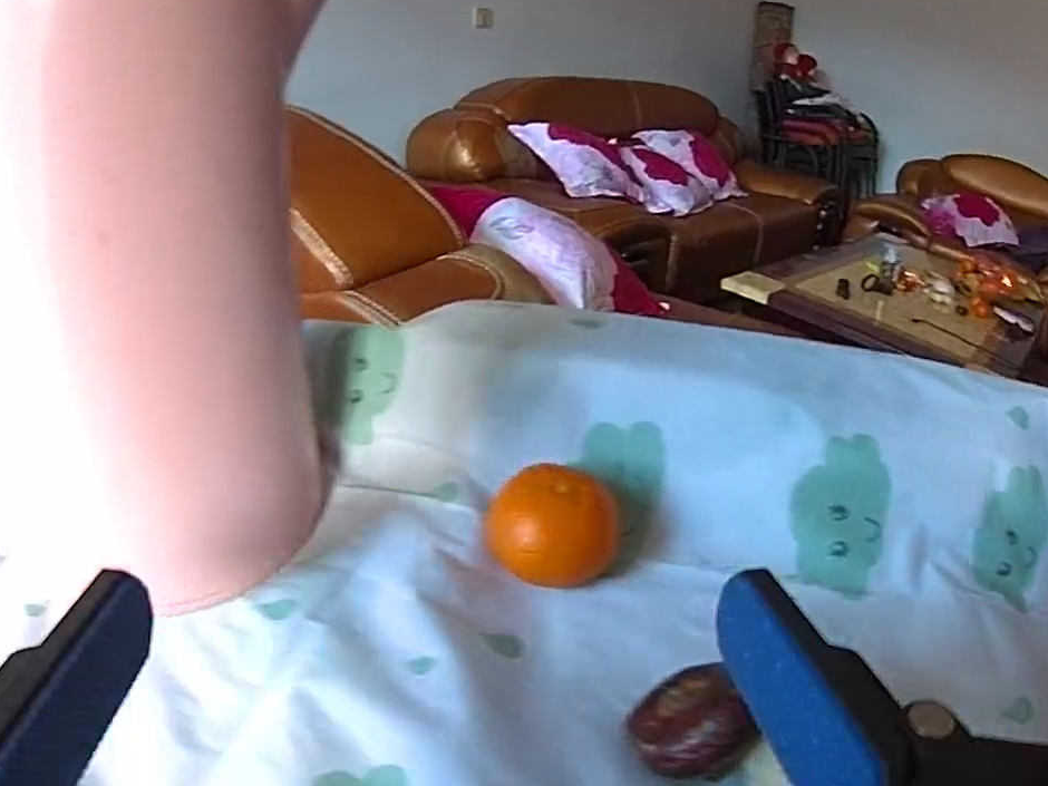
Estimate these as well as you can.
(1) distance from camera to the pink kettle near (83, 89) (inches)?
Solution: That's 5.8 in.
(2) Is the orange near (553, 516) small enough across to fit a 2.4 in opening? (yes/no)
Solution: yes
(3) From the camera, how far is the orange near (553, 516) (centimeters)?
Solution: The camera is 22.6 cm from the orange near (553, 516).
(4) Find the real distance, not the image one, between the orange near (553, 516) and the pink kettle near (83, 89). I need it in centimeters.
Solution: Roughly 19.4 cm.
